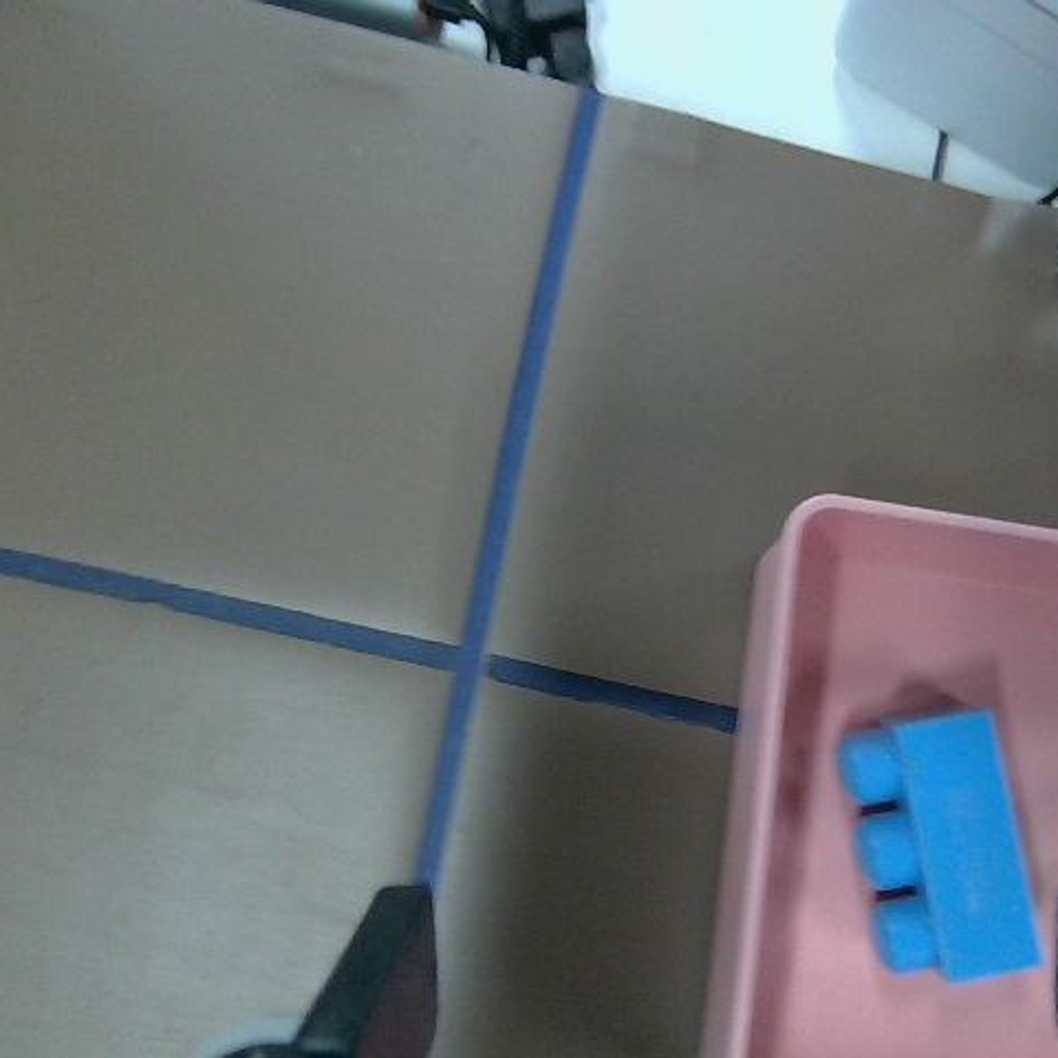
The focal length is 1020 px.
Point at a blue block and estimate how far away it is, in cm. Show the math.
Position in the image: (944, 843)
Endpoints: (913, 720), (966, 979)
Apparent span = sqrt((966 - 913)^2 + (979 - 720)^2) = 264 px
True span: about 9.9 cm
Distance = focal length * true span / apparent span = 1020 * 9.9 / 264 = 38.2 cm
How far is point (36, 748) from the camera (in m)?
0.408
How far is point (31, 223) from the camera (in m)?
0.419
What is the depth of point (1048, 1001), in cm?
42.5
